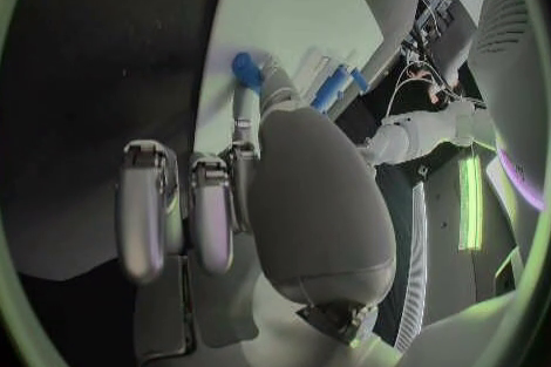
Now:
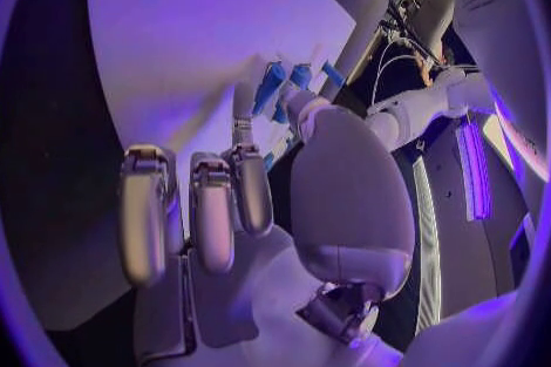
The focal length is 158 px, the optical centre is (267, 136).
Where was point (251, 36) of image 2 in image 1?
[316, 31]
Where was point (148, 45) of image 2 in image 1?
[256, 10]
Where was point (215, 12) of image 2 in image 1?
[302, 4]
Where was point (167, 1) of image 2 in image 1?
out of view
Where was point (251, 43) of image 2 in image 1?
[314, 36]
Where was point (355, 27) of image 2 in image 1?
[382, 42]
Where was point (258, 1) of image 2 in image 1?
[328, 6]
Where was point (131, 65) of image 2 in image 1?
[239, 20]
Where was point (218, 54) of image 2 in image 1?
[293, 37]
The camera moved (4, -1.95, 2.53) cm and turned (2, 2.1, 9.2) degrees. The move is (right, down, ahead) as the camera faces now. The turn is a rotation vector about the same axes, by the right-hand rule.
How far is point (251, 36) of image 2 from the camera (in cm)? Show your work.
In image 1: (316, 31)
Lens distortion: too large to triangulate
Depth ≈ 11.1 cm
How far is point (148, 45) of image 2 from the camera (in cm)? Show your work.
In image 1: (256, 10)
Lens distortion: too large to triangulate
Depth ≈ 6.0 cm
